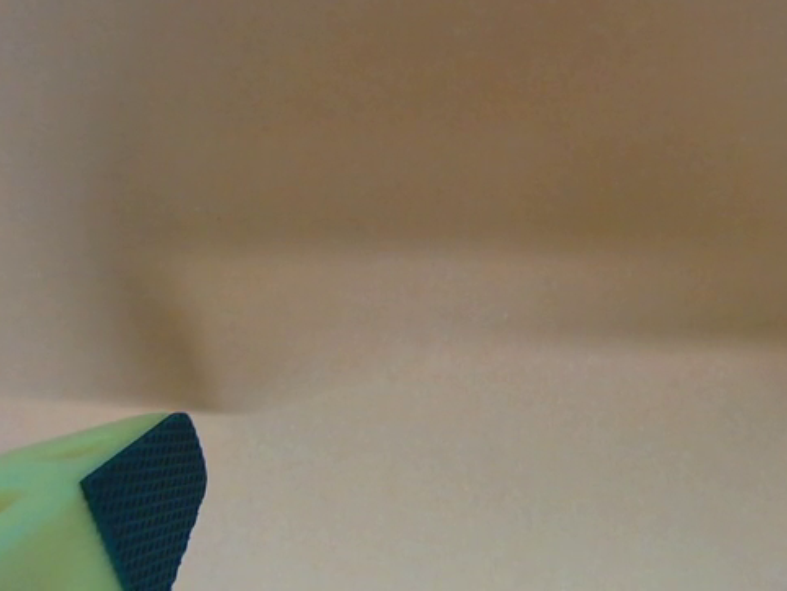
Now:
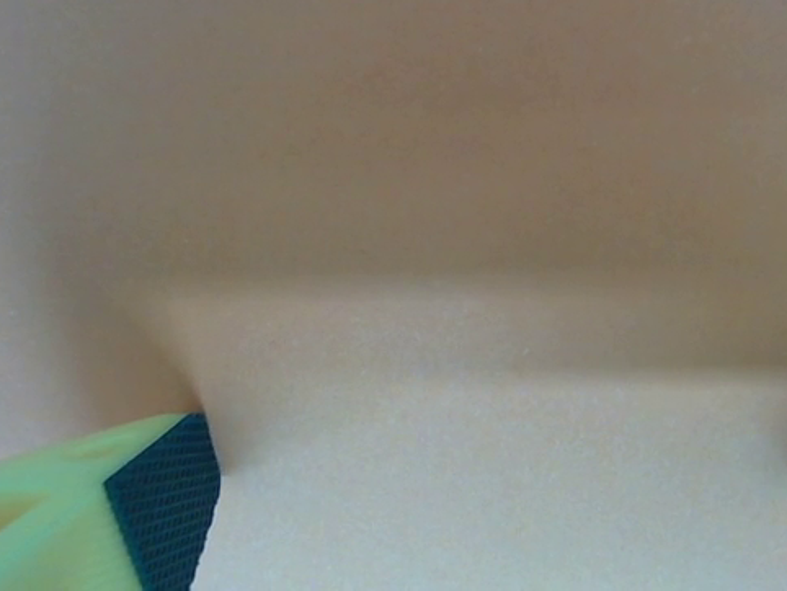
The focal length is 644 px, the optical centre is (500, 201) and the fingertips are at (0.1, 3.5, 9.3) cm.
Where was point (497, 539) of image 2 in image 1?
[482, 504]
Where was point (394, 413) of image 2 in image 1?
[385, 375]
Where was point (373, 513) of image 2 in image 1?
[364, 475]
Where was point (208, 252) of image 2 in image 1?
[218, 218]
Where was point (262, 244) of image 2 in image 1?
[266, 211]
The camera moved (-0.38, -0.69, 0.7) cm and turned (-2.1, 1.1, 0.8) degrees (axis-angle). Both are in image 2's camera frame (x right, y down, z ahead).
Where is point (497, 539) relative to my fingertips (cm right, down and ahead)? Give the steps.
Same point in image 1: (482, 504)
Lens distortion: small
Without the rotation = (482, 504) rotated by (2.1, -1.1, -0.8) degrees = (474, 476)
Shift in y = 476 - 539 = -63 px
Pixels from centre = 476 - 201 = 275 px
Depth = (focal length * move down - pixels from centre * move ahead) / shift = (644 * (-0.69) - 275 * 0.7) / (-63) = (-444.36 - 192.5) / (-63) = -636.86 / (-63) = 10.1 cm
Right of the camera = (x - centre x) * depth / focal length = (497 - 500) * 10.1 / 644 = 0.0 cm
Down from the camera = (y - centre y) * depth / focal length = (539 - 201) * 10.1 / 644 = 5.3 cm
Offset = (right, down, depth) - fingertips = (0.0, 5.3, 10.1) - (0.1, 3.5, 9.3) = (-0.1, 1.8, 0.8) cm
Between the fingers? no
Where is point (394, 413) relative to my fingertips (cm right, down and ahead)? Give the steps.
Same point in image 1: (385, 375)
Lens distortion: small
Without the rotation = (385, 375) rotated by (2.1, -1.1, -0.8) degrees = (376, 352)
Shift in y = 352 - 413 = -61 px
Pixels from centre = 352 - 201 = 151 px
Depth = (focal length * move down - pixels from centre * move ahead) / shift = (644 * (-0.69) - 151 * 0.7) / (-61) = (-444.36 - 105.7) / (-61) = -550.06 / (-61) = 9.0 cm
Right of the camera = (x - centre x) * depth / focal length = (394 - 500) * 9.0 / 644 = -1.5 cm
Down from the camera = (y - centre y) * depth / focal length = (413 - 201) * 9.0 / 644 = 3.0 cm
Offset = (right, down, depth) - fingertips = (-1.5, 3.0, 9.0) - (0.1, 3.5, 9.3) = (-1.6, -0.5, -0.3) cm
Between the fingers? yes
